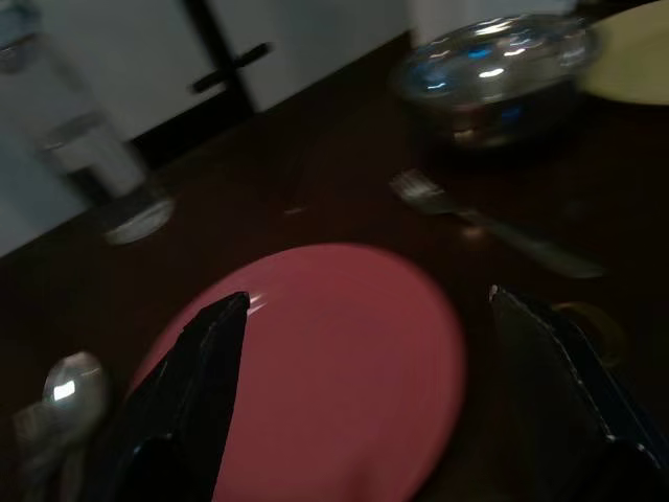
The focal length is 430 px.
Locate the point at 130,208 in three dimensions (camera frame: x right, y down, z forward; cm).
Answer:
(-24.0, -4.7, 49.3)

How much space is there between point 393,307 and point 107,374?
251 mm

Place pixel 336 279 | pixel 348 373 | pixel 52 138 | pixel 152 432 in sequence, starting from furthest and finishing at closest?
1. pixel 52 138
2. pixel 336 279
3. pixel 348 373
4. pixel 152 432

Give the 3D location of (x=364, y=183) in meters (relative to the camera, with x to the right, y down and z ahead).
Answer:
(0.026, -0.066, 0.429)

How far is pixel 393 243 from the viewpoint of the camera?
0.35 meters

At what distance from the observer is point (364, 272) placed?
0.32 m

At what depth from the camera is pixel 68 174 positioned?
436 mm

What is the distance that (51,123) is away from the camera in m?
0.41

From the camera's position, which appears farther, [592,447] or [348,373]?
[348,373]

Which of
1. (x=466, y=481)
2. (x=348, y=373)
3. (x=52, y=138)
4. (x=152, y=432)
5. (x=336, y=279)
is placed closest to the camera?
(x=152, y=432)

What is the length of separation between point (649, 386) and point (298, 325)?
209 mm

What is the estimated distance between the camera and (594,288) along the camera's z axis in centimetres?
25.9

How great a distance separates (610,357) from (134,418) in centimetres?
23.7

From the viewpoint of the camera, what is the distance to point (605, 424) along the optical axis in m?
0.07

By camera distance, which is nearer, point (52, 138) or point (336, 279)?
point (336, 279)

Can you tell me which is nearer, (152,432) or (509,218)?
(152,432)

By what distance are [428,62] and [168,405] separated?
0.43m

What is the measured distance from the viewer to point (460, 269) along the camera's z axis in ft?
1.01

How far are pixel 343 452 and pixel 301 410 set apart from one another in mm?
40

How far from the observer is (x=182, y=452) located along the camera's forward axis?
2.55 inches

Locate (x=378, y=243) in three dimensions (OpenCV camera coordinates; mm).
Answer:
(34, -5, 357)

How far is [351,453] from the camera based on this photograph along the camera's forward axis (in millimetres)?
228

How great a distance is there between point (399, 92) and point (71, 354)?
1.283 ft
